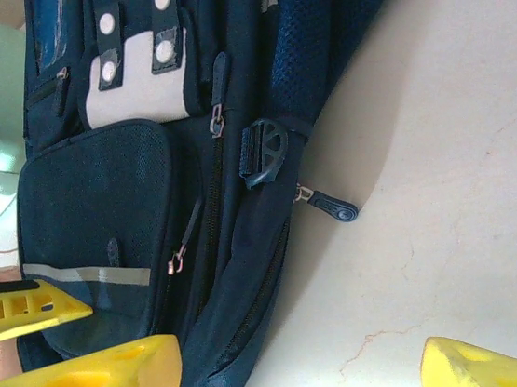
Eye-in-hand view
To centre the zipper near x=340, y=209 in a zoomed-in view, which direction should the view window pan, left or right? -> right
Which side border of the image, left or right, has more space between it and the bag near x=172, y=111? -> right
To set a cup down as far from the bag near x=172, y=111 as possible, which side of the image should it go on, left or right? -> right
